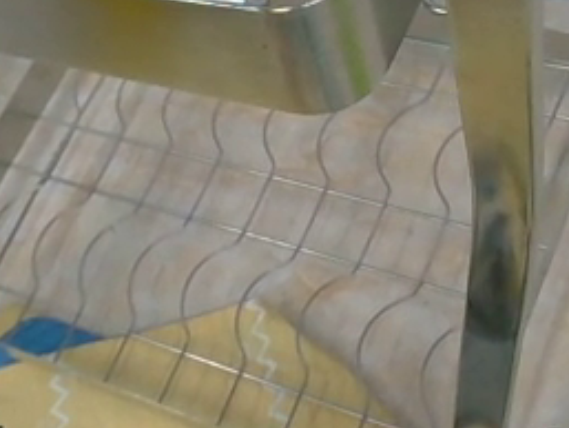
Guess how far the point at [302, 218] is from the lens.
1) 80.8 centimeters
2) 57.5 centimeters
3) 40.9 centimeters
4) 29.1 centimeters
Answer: 2
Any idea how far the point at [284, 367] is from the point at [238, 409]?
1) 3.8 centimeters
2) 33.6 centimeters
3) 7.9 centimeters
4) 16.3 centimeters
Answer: 1
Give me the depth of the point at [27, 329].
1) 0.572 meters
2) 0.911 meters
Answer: 1
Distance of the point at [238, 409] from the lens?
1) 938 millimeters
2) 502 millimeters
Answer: 2
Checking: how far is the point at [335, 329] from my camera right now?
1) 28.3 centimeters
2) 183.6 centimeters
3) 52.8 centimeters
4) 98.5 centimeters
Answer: 3
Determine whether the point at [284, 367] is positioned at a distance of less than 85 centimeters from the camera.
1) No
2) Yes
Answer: 2
